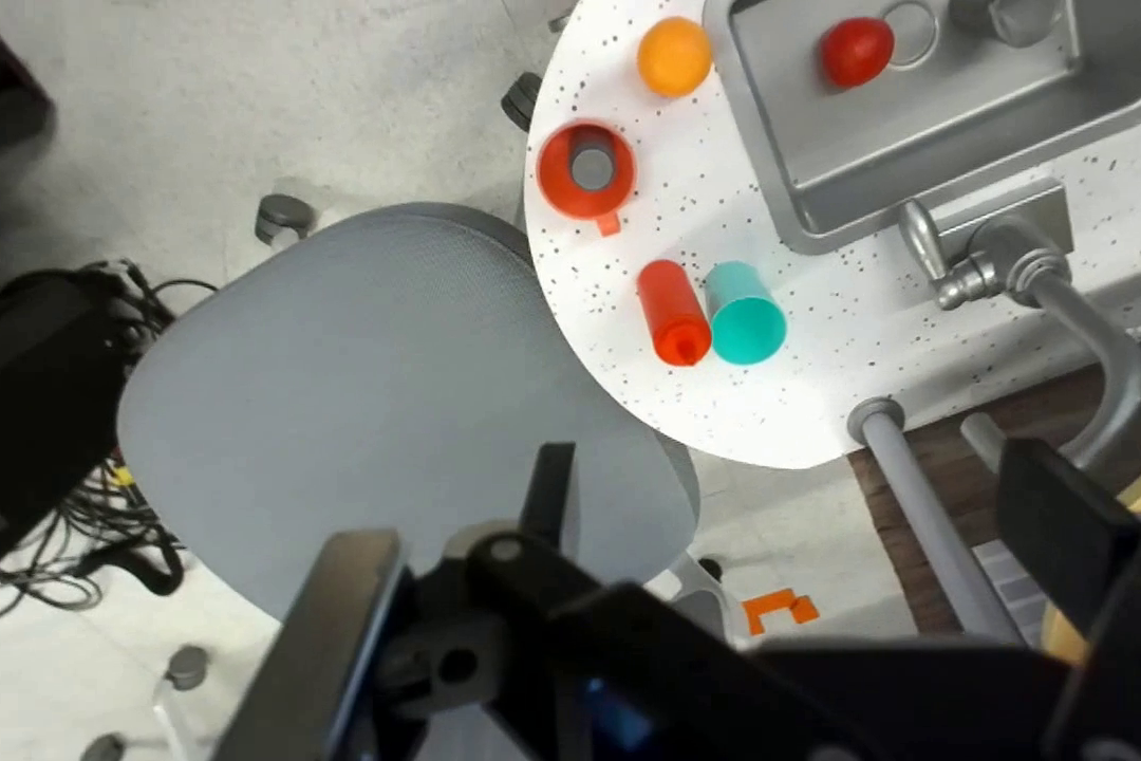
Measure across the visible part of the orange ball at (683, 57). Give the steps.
Real size ≈ 4.2 cm
Edge pixels: (636, 57), (712, 57)
Size in pixels = 712 − 636 = 76 px
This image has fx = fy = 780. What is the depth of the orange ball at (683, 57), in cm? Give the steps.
Depth = focal length × real size / size in pixels = 780 × 4.2 / 76 = 43.1 cm
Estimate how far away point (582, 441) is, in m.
0.70
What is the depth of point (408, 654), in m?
0.11
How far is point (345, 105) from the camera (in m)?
0.98
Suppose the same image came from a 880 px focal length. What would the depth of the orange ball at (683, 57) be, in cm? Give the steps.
Depth = focal length × real size / size in pixels = 880 × 4.2 / 76 = 48.6 cm
